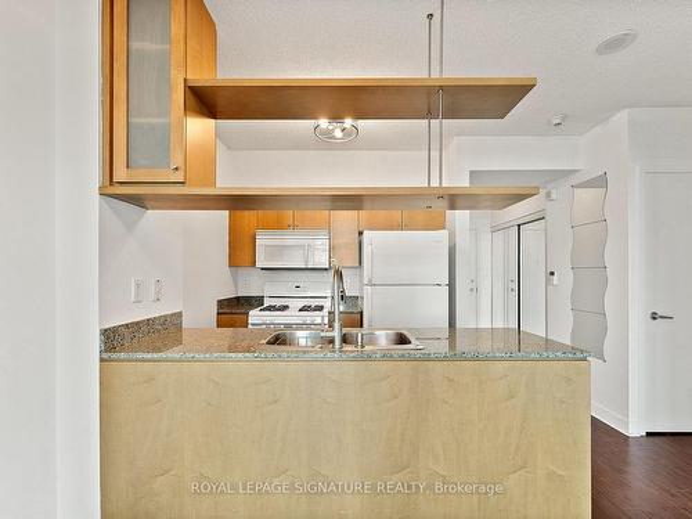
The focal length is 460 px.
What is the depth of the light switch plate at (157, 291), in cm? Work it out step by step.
Edges: (157, 278), (157, 302)
Actual size ≈ 12.0 cm
Size in the image = 302 - 278 = 24 px
Distance = focal length × actual size / size in the image = 460 × 12.0 / 24 = 230.0 cm
